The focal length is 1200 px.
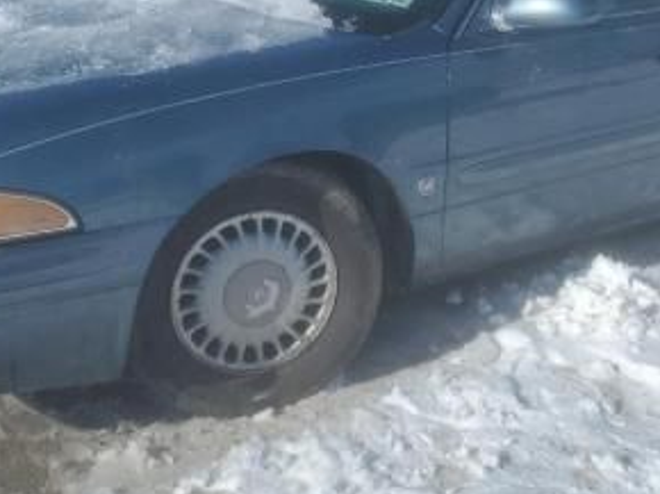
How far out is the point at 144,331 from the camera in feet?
10.1

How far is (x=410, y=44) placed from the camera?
130 inches

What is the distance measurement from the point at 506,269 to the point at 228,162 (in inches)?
58.2

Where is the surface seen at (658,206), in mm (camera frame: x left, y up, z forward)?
(-1130, 140, 4083)

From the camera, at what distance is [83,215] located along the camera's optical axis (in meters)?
2.82

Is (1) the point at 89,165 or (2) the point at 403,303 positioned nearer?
(1) the point at 89,165

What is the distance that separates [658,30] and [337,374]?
1550 millimetres

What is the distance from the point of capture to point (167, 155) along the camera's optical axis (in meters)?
2.91

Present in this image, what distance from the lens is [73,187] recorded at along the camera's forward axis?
9.18ft

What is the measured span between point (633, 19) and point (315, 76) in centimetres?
124

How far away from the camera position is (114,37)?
3.31 metres

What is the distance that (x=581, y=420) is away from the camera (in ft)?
10.7

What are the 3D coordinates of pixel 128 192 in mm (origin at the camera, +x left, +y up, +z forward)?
(478, 131, 2866)

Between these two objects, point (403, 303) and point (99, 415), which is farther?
point (403, 303)

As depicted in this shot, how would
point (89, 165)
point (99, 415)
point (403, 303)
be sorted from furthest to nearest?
point (403, 303) > point (99, 415) > point (89, 165)

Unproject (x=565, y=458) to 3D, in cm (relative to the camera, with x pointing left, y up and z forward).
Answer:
(-60, -53, 307)

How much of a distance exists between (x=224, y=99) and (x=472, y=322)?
1.23 metres

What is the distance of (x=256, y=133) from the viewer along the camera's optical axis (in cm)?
304

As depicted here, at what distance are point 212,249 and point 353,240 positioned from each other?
0.42m

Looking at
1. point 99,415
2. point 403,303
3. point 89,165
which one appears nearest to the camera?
point 89,165

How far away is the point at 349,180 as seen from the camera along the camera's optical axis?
3.35 meters

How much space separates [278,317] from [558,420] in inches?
31.6
